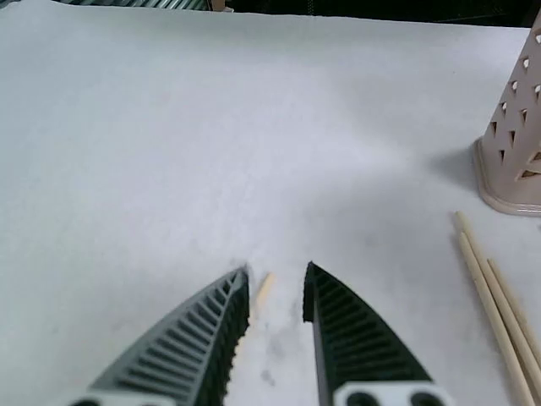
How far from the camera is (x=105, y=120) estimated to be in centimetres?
28.5

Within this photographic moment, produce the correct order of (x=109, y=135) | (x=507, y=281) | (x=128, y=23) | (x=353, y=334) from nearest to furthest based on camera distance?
(x=353, y=334), (x=507, y=281), (x=109, y=135), (x=128, y=23)

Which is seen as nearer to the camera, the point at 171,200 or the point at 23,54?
the point at 171,200

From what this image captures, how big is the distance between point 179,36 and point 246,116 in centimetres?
11.6

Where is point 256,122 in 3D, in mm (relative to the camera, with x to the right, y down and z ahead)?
(-4, -55, 275)

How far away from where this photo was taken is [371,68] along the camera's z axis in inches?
11.80

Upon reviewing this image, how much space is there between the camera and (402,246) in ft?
0.715

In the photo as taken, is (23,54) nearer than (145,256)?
No

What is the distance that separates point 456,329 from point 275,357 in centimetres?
9.2

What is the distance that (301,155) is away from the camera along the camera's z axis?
0.841ft

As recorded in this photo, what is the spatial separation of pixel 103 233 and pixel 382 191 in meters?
0.172

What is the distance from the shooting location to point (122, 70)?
31.4cm

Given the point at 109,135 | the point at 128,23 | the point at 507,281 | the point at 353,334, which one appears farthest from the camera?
the point at 128,23

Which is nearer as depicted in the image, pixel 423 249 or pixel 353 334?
pixel 353 334

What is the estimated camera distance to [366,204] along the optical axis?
0.766 feet

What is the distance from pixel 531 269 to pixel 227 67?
0.808 ft

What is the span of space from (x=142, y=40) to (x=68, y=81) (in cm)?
7.2

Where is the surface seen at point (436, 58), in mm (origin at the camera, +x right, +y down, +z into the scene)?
(138, -110, 306)

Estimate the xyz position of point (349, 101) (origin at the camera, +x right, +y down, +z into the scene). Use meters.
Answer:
(0.063, -0.070, 0.279)

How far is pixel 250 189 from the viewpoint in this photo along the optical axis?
24.5cm

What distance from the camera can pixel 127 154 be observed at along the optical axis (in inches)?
10.45

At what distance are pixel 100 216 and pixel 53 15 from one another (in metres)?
0.260

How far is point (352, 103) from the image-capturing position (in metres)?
0.278
